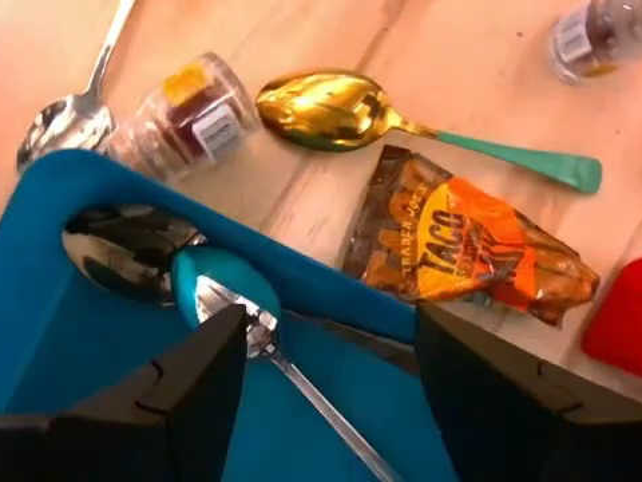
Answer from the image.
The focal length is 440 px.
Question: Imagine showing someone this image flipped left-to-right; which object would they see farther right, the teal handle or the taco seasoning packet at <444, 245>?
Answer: The taco seasoning packet

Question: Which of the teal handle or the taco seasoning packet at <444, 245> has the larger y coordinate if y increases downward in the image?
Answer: The taco seasoning packet

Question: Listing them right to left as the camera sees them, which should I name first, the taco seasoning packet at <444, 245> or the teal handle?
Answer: The teal handle

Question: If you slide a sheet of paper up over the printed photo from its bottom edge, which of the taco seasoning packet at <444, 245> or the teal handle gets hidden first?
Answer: The taco seasoning packet

